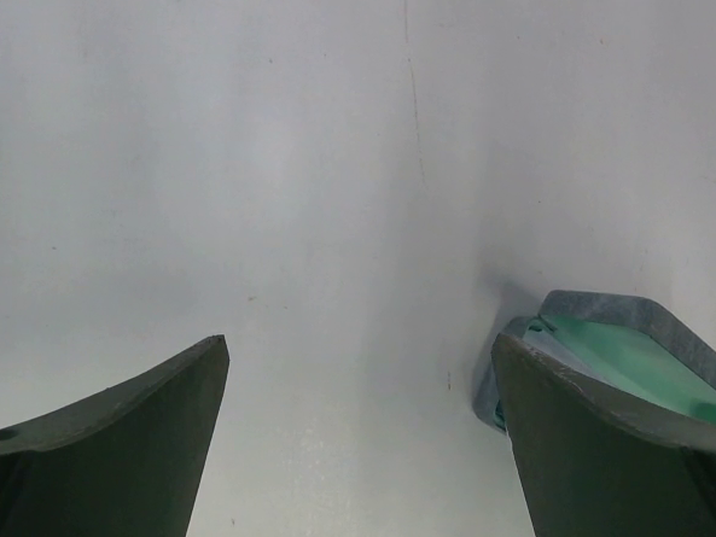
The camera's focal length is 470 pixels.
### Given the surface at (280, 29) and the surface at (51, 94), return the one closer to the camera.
the surface at (51, 94)

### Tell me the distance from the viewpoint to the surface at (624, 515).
approximately 7.4 cm

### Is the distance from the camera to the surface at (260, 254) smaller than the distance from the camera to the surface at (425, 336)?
yes

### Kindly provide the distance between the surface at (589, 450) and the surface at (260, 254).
approximately 16.0 cm

